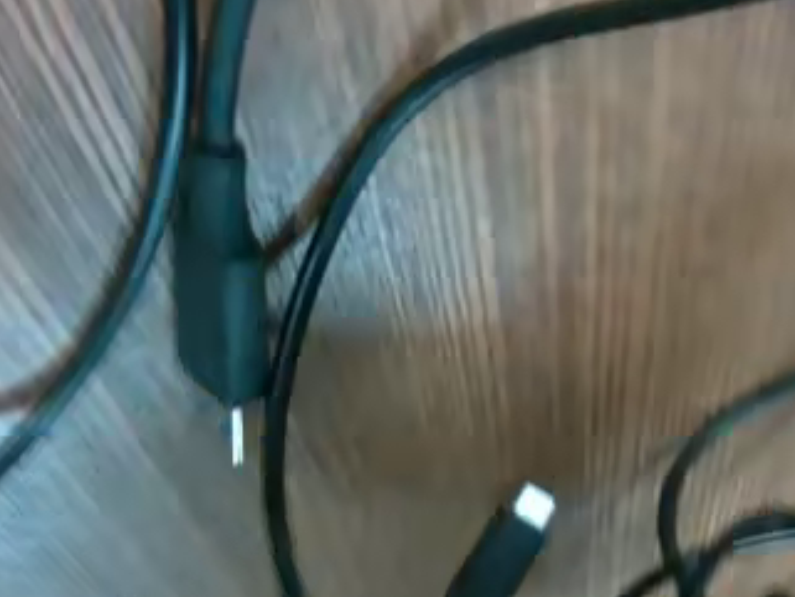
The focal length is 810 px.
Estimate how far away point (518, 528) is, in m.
0.194
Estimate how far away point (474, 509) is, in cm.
18.9
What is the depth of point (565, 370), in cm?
16.5
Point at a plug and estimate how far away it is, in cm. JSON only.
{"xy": [216, 283], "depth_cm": 11.5}
